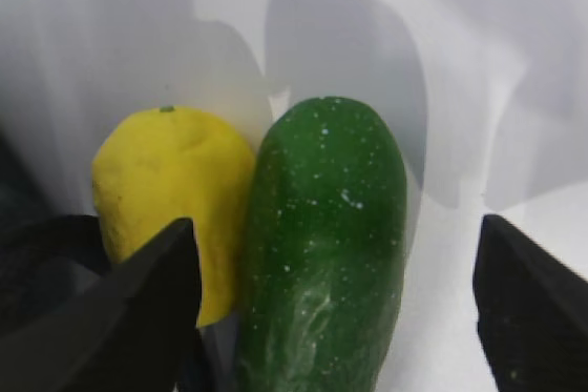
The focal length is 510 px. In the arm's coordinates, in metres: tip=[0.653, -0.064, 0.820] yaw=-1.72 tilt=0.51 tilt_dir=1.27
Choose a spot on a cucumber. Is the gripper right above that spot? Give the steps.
Cucumber: pixel (322, 258)
Going straight down, the gripper lands at: (333, 251)
Gap right in the picture ≈ -0.002 m
Gap up in the picture ≈ -0.001 m
Picture right, in the arm's axes = (cos(yaw), sin(yaw)) = (cos(-1.72), sin(-1.72)) = (-0.149, -0.989)
Picture up, in the arm's axes = (-sin(yaw), cos(yaw)) = (0.989, -0.149)
Move = gap right × picture right + gap up × picture up = -0.002 × (-0.149, -0.989) + (-0.001) × (0.989, -0.149) = (-0.001, 0.002) m
Goal = tip + move = (0.653, -0.064) + (-0.001, 0.002) = (0.652, -0.062) m
Length of the move = √((-0.001)² + 0.002²) = 0.002 m
Lined up (within 0.02 m)? 0.002 < 0.02, so yes
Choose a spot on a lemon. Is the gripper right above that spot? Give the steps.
Lemon: pixel (171, 163)
Going straight down, the gripper lands at: (333, 251)
Gap right in the picture ≈ -0.048 m
Gap up in the picture ≈ 0.013 m
Picture right, in the arm's axes = (cos(yaw), sin(yaw)) = (cos(-1.72), sin(-1.72)) = (-0.149, -0.989)
Picture up, in the arm's axes = (-sin(yaw), cos(yaw)) = (0.989, -0.149)
Move = gap right × picture right + gap up × picture up = -0.048 × (-0.149, -0.989) + 0.013 × (0.989, -0.149) = (0.020, 0.046) m
Goal = tip + move = (0.653, -0.064) + (0.020, 0.046) = (0.673, -0.018) m
Length of the move = √(0.020² + 0.046²) = 0.050 m
Lined up (within 0.02 m)? 0.050 ≥ 0.02, so no
